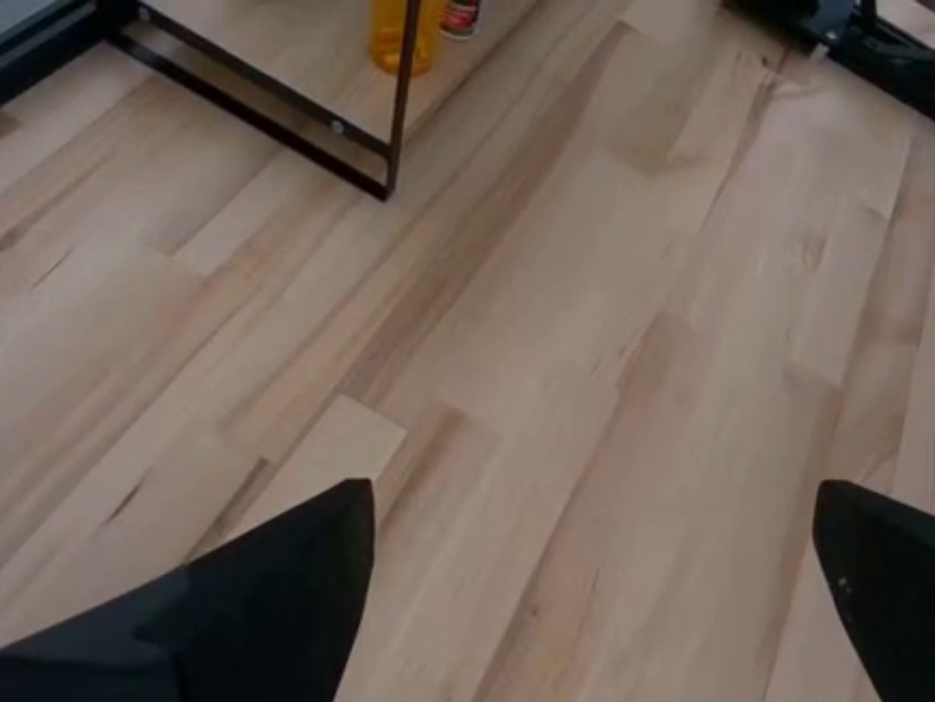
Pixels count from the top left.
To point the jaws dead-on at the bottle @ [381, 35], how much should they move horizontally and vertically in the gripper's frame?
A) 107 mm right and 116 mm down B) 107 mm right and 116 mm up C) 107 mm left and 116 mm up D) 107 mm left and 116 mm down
C
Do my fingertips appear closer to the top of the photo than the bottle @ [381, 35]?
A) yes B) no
B
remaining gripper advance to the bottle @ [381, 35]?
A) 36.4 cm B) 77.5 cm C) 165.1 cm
A
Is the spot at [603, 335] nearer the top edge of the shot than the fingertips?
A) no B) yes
B
